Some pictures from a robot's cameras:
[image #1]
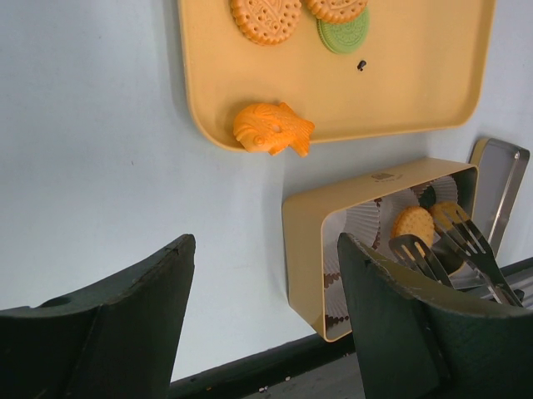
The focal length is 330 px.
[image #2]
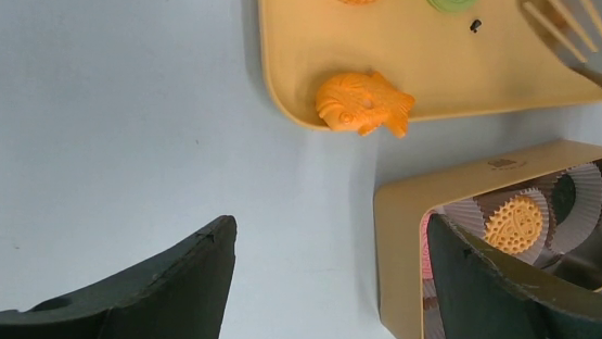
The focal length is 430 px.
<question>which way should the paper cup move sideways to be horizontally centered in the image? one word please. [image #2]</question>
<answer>Left</answer>
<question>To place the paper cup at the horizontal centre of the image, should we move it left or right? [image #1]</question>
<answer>Left</answer>
